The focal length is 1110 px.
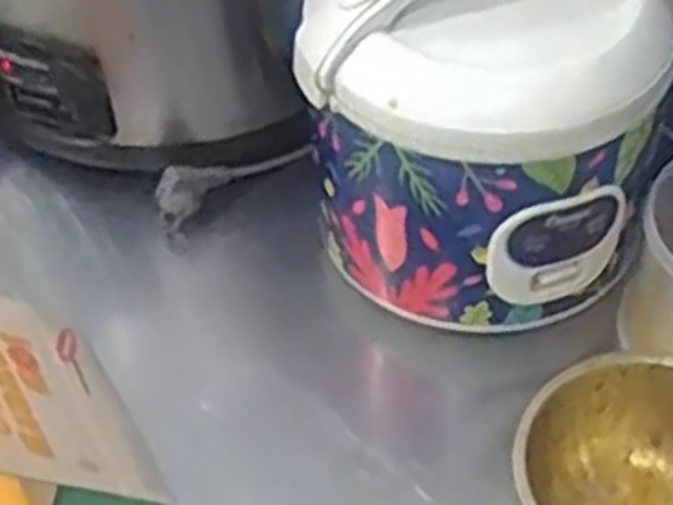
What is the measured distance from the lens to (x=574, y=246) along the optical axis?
2.520 ft

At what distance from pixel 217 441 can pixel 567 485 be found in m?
0.304

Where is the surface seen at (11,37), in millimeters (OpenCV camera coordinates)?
(-251, -166, 917)

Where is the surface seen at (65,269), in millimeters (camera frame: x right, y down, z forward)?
(-230, 15, 985)

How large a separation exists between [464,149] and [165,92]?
31.5cm

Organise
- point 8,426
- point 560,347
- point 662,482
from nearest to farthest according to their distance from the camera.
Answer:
point 8,426 < point 662,482 < point 560,347

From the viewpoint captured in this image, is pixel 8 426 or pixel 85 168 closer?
pixel 8 426

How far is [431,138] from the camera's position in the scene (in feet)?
2.322

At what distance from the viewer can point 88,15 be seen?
2.861 ft

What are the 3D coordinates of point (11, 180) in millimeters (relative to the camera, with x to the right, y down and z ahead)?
(-271, -59, 981)

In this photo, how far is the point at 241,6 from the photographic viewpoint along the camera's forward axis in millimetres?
878

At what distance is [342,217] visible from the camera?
81.4cm

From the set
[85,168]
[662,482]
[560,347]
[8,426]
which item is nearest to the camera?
[8,426]

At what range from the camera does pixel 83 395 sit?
2.568 ft

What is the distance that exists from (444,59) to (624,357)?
23.5cm

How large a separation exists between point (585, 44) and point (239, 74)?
312 mm

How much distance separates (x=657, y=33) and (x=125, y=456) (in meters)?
0.450

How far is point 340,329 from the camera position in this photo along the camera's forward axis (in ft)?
2.993

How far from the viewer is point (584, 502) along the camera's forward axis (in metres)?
0.743

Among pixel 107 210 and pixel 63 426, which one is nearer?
pixel 63 426

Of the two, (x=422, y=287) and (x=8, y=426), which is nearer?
(x=8, y=426)

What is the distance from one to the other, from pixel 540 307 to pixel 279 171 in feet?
0.910

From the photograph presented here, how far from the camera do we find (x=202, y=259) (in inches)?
38.32
